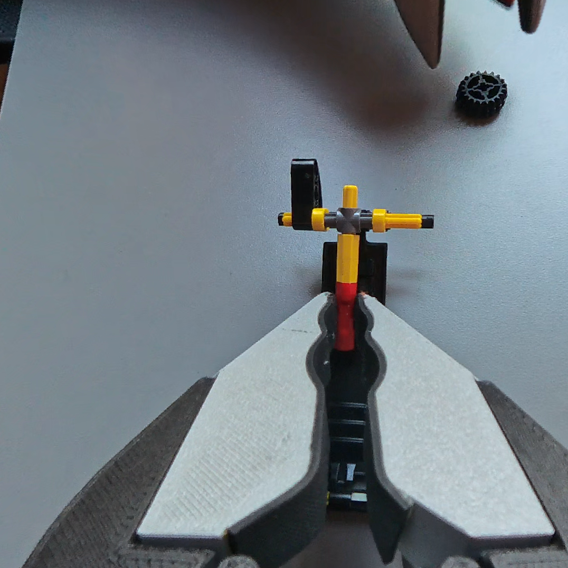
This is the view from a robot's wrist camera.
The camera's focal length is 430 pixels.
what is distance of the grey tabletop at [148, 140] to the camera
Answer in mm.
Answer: ~226 mm.
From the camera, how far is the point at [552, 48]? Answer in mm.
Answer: ~193 mm.
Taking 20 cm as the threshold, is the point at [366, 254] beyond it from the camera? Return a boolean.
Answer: False
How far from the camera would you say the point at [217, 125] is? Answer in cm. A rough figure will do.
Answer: ~22 cm.
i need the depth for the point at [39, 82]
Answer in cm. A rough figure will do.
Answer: ~26 cm.
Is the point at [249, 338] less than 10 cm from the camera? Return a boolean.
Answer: False
